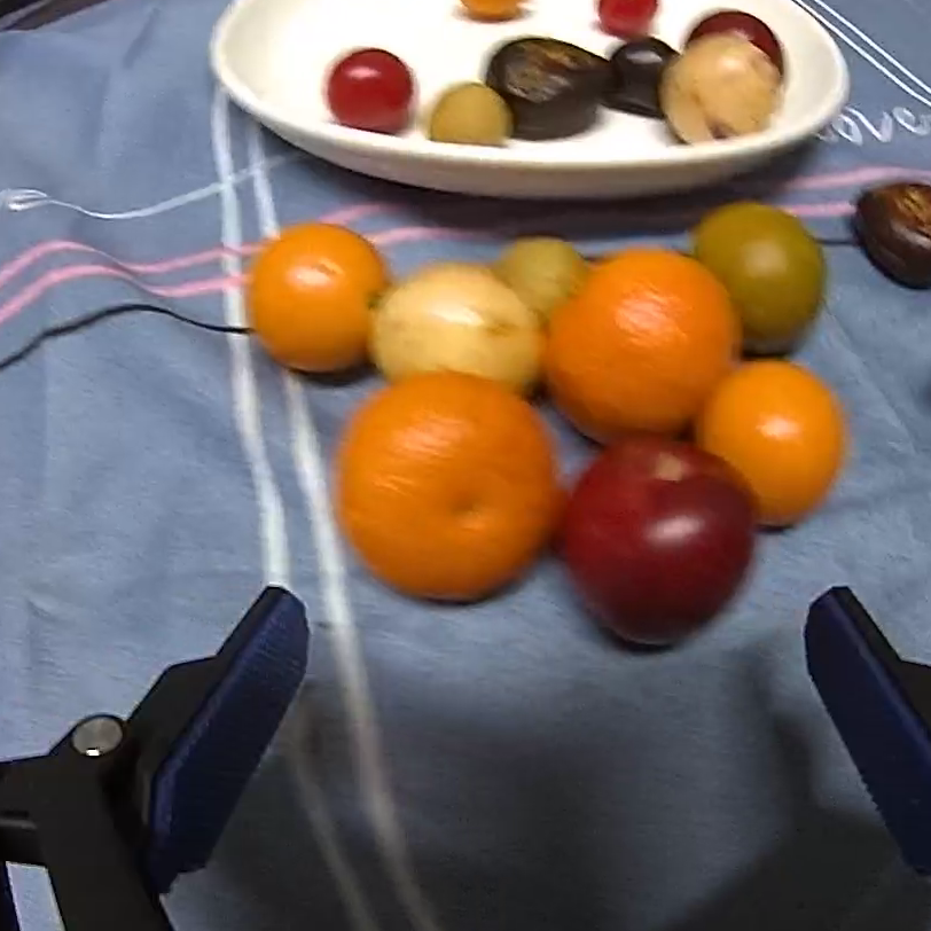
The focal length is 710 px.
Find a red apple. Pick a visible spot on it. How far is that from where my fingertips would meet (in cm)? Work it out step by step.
Where the fingertips would meet: pixel (551, 584), depth ≈ 13.1 cm
Red apple: pixel (658, 540), depth ≈ 11.8 cm
Ahead = object depth - fingertip depth = 11.8 - 13.1 = -1.3 cm
Right of the fingertips ≈ 1.8 cm
Down from the fingertips ≈ -1.1 cm
Straight-line distance = sqrt(ahead^2 + right^2 + down^2) = sqrt((-1.3)^2 + 1.8^2 + (-1.1)^2) = 2.5 cm
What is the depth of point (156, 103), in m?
0.248
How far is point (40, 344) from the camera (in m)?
0.167
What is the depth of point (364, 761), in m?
0.119
